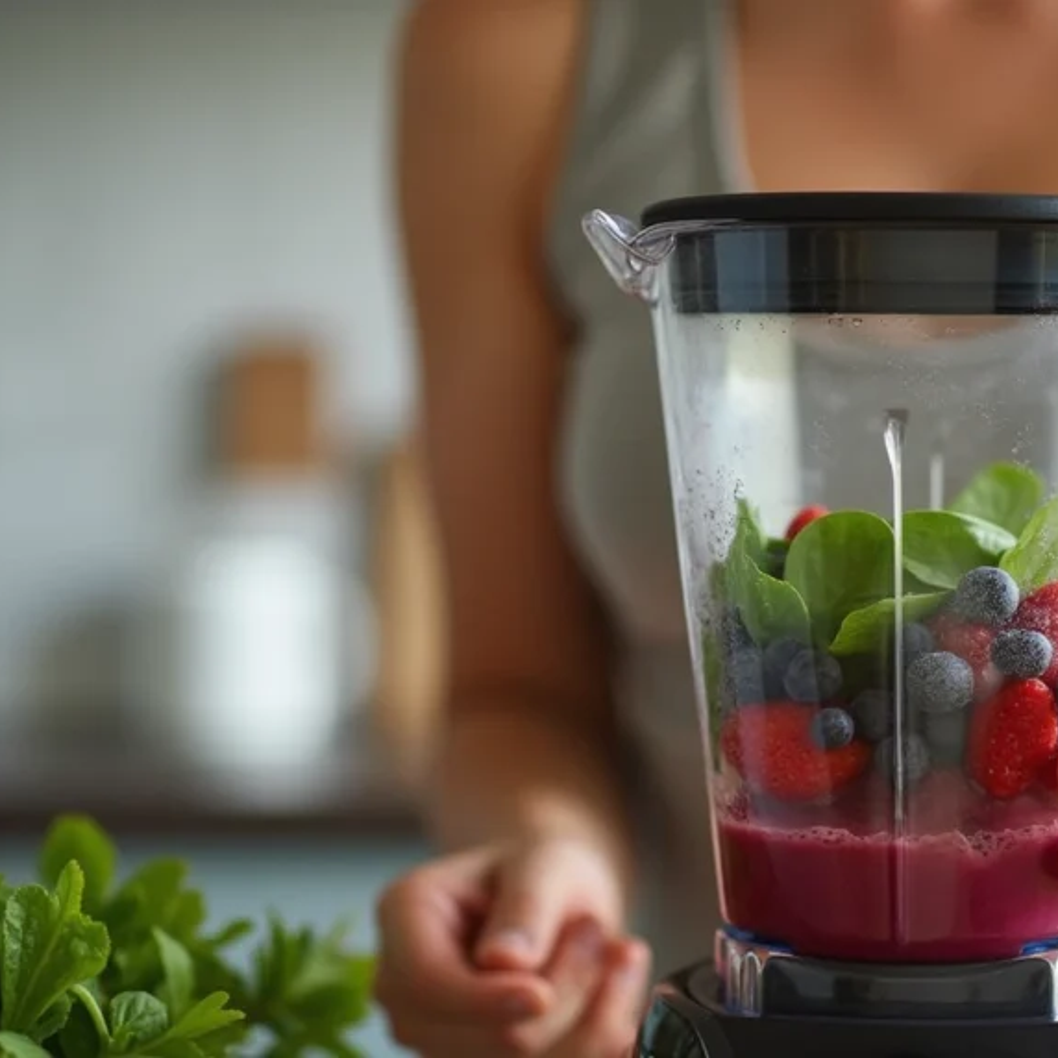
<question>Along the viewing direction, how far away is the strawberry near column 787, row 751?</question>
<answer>91.2 cm</answer>
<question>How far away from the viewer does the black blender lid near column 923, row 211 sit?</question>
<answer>87.4 cm</answer>
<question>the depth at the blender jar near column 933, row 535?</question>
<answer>89.3 cm</answer>
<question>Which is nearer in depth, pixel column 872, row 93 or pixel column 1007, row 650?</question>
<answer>Pixel column 1007, row 650</answer>
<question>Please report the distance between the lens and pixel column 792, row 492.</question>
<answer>97.4 cm</answer>
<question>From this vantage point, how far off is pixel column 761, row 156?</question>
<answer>128.0 cm</answer>
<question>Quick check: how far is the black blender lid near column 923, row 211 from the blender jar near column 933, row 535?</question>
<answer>8.8 cm</answer>
